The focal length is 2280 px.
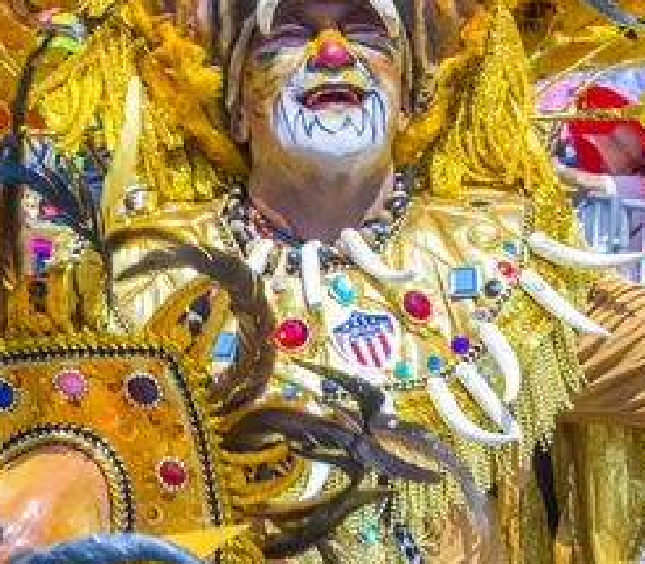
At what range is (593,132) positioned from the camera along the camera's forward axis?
31.6 ft

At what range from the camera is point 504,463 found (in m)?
2.84

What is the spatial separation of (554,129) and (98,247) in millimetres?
1176

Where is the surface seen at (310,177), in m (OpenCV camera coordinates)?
(-0.01, -0.13, 2.80)

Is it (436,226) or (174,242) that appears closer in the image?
(174,242)

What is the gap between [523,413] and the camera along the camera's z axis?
282 centimetres

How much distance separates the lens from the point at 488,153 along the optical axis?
9.76 ft

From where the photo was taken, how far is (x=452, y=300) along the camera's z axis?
2.82 m

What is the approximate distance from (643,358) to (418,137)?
40 centimetres

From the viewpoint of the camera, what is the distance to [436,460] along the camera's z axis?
2.27 metres

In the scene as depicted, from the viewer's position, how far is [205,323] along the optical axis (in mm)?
2304

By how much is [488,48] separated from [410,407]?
510 mm

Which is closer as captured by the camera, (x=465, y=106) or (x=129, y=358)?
(x=129, y=358)

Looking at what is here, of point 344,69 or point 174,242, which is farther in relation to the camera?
point 344,69

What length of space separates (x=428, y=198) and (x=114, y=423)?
838 millimetres

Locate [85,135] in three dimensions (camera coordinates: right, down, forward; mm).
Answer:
(-300, -186, 2877)

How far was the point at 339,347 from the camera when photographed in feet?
9.06

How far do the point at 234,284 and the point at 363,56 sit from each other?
606 mm

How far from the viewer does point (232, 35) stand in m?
2.77

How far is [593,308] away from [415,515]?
387 mm

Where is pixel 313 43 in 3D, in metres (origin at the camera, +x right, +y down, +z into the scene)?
(-0.01, -0.29, 2.72)
